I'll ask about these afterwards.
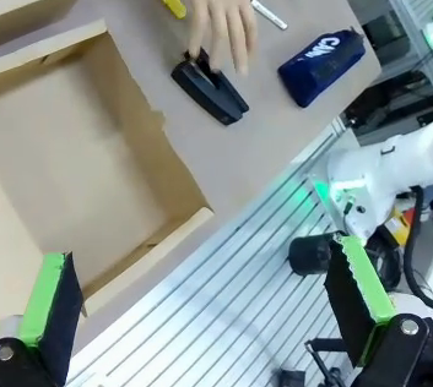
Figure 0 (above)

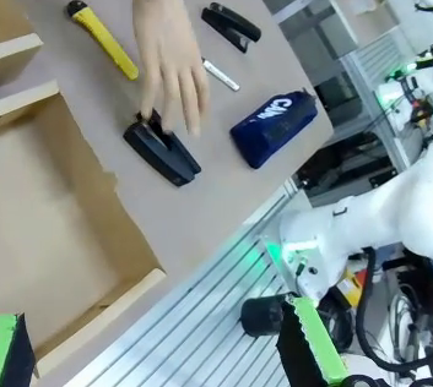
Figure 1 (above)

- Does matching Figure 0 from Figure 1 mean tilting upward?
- No.
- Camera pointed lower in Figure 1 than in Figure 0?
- No.
